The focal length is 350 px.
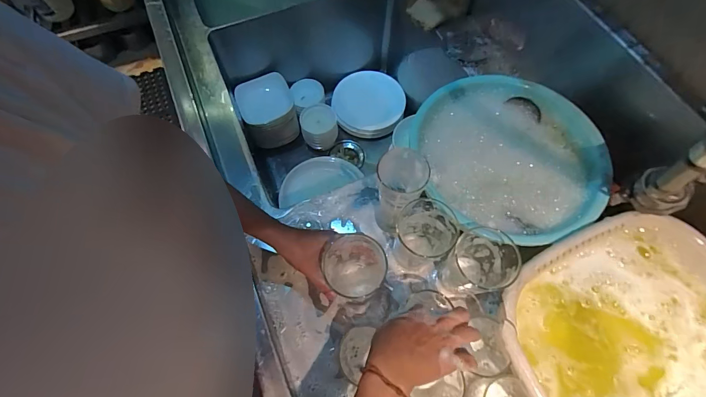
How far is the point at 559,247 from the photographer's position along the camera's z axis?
1.623 ft

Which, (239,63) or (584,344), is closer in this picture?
(584,344)

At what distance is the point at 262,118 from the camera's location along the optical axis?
0.979 metres

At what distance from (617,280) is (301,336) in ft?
1.572

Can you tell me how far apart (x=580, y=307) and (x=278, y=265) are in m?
0.468

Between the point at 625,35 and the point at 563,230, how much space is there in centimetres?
33.2

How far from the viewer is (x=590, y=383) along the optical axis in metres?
0.460

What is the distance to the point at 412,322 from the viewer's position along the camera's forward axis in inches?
16.07

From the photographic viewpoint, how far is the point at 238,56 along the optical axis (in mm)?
1152

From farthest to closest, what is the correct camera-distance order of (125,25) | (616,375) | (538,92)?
(125,25), (538,92), (616,375)

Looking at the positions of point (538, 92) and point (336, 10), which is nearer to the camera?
point (538, 92)

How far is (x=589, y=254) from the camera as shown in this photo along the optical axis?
0.527 meters

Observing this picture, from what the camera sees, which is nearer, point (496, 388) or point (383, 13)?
point (496, 388)

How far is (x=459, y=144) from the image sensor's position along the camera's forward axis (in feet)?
2.022

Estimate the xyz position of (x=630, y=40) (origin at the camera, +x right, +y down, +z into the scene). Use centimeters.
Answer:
(43.7, -25.0, 55.6)

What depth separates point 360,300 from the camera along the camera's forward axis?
587 millimetres

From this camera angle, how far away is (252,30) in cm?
112.1

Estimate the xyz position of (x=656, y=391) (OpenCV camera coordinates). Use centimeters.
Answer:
(38.8, 24.6, 44.9)

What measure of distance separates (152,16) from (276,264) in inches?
25.57

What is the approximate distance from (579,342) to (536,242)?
14.4cm

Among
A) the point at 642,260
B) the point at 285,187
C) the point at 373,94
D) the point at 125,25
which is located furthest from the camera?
the point at 125,25

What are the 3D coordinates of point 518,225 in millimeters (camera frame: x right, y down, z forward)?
(259, 42, 551)

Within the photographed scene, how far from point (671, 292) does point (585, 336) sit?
0.146m
